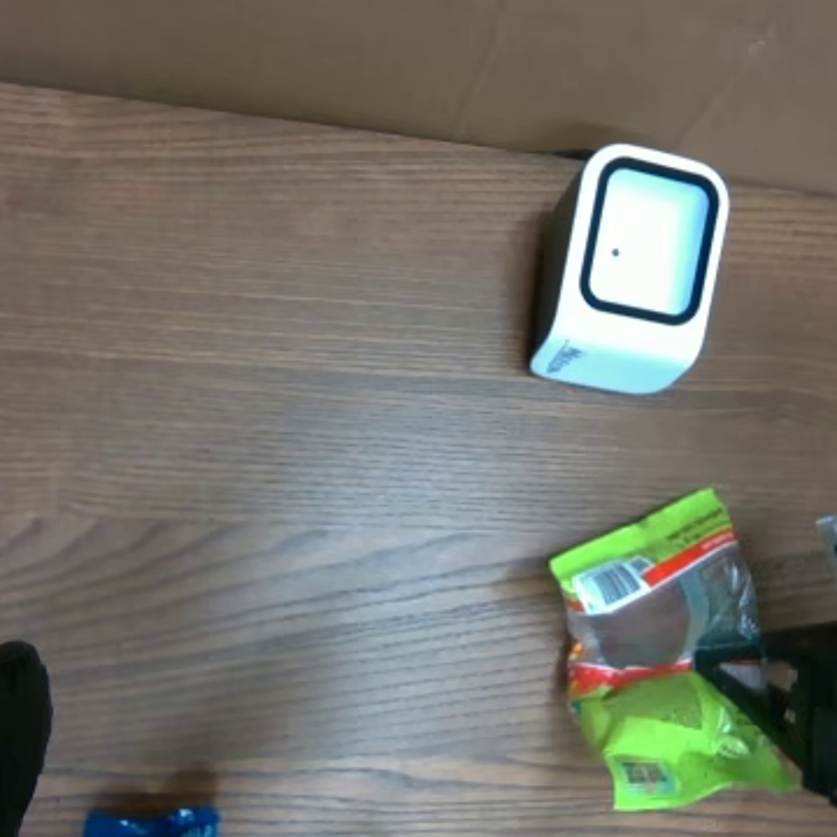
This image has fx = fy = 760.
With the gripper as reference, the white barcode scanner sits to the right.
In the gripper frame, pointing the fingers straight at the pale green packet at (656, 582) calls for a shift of 12.4 cm right and 19.4 cm down.
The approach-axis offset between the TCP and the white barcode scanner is 34.3 cm.
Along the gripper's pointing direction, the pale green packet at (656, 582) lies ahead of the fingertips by 26.8 cm.
